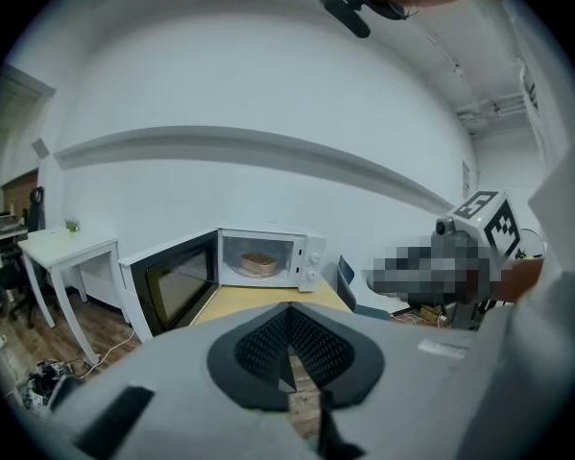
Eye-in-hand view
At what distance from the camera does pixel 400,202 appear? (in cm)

113.9 cm.

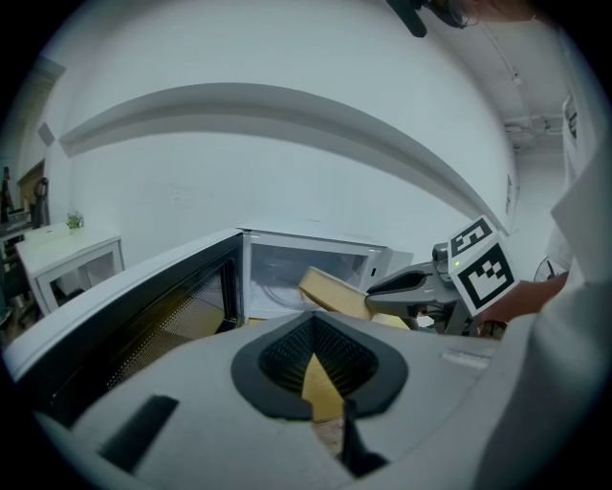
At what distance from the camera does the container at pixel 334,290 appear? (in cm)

24.1 cm.

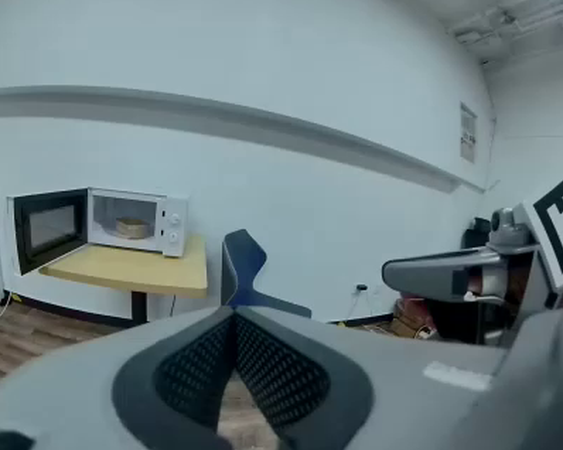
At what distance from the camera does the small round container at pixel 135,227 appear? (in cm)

78.0 cm.

